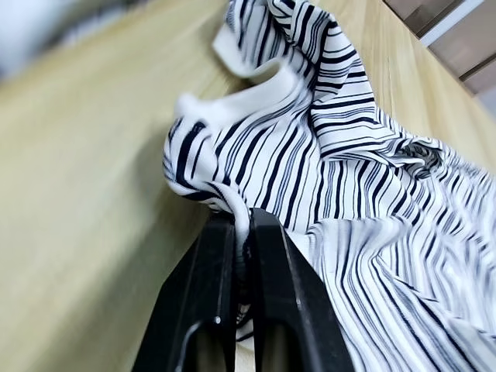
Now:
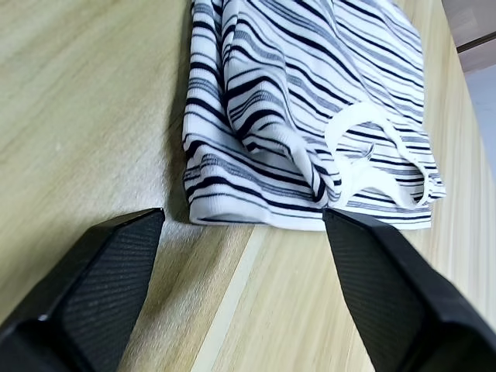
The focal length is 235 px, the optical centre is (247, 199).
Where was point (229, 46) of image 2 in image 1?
moved
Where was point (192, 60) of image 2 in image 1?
moved
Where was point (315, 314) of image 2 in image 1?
out of view
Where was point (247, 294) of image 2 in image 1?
out of view
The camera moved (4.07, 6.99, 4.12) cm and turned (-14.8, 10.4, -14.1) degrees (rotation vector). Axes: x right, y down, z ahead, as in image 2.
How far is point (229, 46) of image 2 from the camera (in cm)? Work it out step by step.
In image 1: it moved, so can't triangulate
Depth by eye ≈ 11.4 cm
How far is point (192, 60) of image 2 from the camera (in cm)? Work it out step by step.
In image 1: it moved, so can't triangulate
Depth by eye ≈ 10.9 cm
